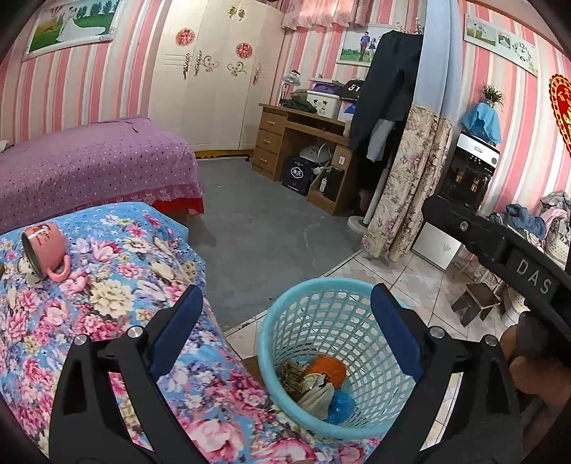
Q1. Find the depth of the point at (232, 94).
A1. The scene depth at the point at (232, 94) is 7.2 feet.

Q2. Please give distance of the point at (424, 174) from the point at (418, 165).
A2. The point at (418, 165) lies at a distance from the point at (424, 174) of about 0.3 feet.

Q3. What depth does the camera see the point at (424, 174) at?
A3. The point at (424, 174) has a depth from the camera of 3.3 feet.

